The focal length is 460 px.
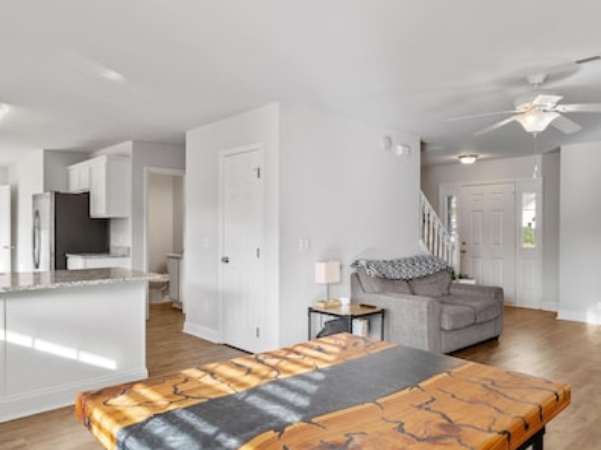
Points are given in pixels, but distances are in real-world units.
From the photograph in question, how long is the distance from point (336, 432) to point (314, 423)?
0.20ft

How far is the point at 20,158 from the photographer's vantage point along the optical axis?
7274 millimetres

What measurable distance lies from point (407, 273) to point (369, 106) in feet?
5.99

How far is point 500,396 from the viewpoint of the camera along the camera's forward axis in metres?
1.39

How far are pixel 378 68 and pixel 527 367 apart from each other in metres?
2.98

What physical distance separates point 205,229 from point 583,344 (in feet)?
14.0

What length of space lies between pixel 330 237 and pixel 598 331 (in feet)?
12.2

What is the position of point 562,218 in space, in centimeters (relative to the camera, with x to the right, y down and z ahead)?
(354, -8, 661)

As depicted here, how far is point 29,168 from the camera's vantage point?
717cm

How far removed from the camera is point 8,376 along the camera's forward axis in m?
2.91

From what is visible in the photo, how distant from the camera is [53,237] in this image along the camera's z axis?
6.09m

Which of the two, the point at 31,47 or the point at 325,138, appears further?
the point at 325,138

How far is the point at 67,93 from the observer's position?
381cm

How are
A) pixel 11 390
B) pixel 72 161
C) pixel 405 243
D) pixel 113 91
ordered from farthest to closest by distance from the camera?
pixel 72 161 > pixel 405 243 > pixel 113 91 > pixel 11 390

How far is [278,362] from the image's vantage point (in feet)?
5.28

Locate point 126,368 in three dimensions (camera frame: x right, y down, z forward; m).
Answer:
(-1.36, 1.12, 3.52)

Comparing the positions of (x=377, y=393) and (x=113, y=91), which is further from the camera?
(x=113, y=91)

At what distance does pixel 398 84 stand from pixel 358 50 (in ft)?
2.76

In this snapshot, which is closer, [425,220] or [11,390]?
[11,390]

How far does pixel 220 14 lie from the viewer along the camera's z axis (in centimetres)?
246

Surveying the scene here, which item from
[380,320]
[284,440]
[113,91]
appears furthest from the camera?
[380,320]

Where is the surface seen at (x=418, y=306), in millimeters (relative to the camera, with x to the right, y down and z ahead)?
(1048, 740, 4291)

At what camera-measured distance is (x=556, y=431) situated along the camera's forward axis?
3.01 metres
